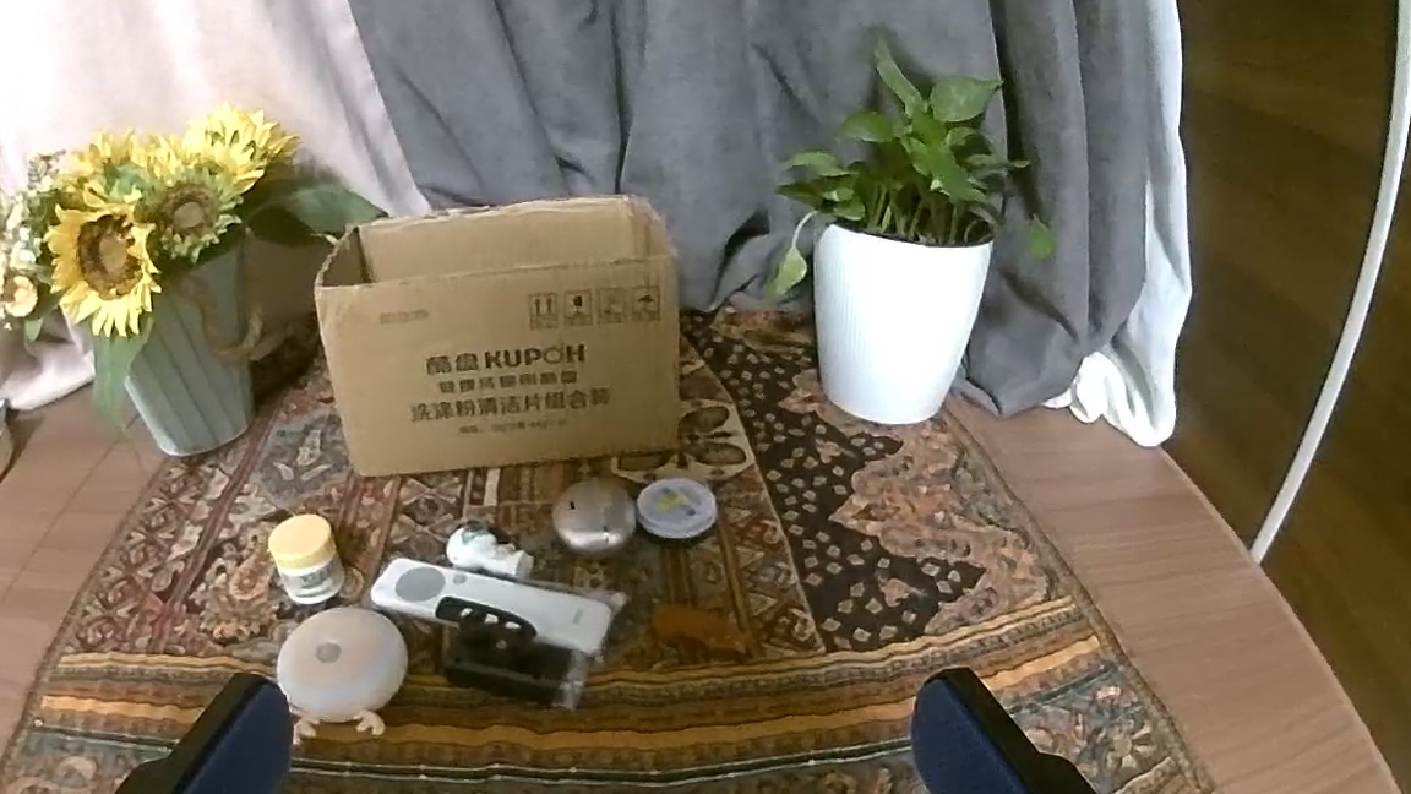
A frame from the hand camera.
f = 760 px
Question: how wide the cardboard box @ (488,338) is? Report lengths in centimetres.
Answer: 22.7

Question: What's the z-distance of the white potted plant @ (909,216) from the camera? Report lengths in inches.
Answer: 20.4

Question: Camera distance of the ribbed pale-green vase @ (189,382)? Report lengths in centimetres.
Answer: 53.1

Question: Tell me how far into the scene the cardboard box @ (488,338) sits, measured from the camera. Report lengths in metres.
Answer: 0.470

